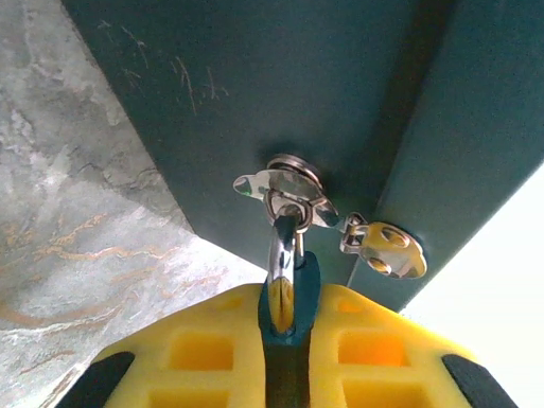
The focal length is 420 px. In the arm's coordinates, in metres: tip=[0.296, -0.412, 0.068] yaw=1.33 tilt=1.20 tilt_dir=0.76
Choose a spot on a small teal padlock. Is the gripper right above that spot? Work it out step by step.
Small teal padlock: pixel (302, 295)
Spot straight below the gripper: (108, 225)
Error right in the picture: about 0.001 m
Error up in the picture: about 0.015 m (as if seen from straight overhead; perspective puts the point's pixel below the landing spot)
Picture right, in the arm's axes = (cos(yaw), sin(yaw)) = (cos(1.33), sin(1.33)) = (0.238, 0.971)
Picture up, in the arm's axes = (-sin(yaw), cos(yaw)) = (-0.971, 0.238)
Move = error right * picture right + error up * picture up = 0.001 * (0.238, 0.971) + 0.015 * (-0.971, 0.238) = (-0.014, 0.005) m
Goal = tip + move = (0.296, -0.412) + (-0.014, 0.005) = (0.282, -0.407) m
Distance to move = sqrt((-0.014)^2 + 0.005^2) = 0.015 m
Lined up (within 0.02 m)? 0.015 < 0.02, so yes
